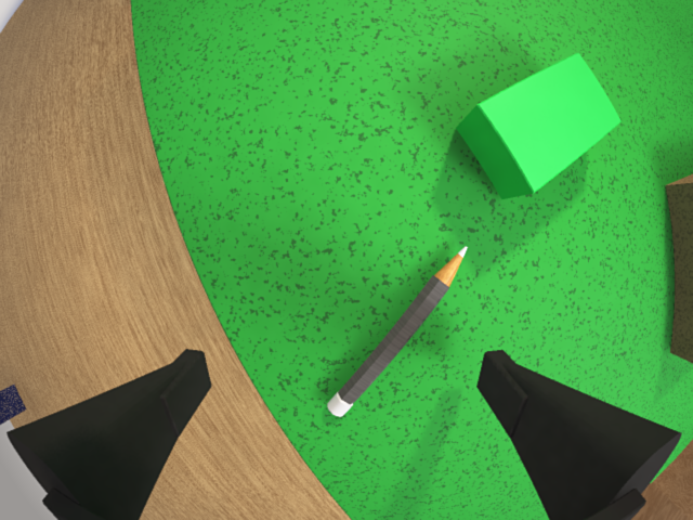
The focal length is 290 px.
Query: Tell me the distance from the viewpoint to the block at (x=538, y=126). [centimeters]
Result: 8.5
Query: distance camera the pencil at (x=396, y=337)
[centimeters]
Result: 11.5
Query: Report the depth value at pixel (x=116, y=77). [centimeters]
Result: 88.7
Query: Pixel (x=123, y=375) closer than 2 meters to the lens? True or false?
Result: true
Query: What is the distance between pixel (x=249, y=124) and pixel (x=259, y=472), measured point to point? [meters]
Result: 1.417
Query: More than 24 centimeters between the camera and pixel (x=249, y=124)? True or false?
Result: false
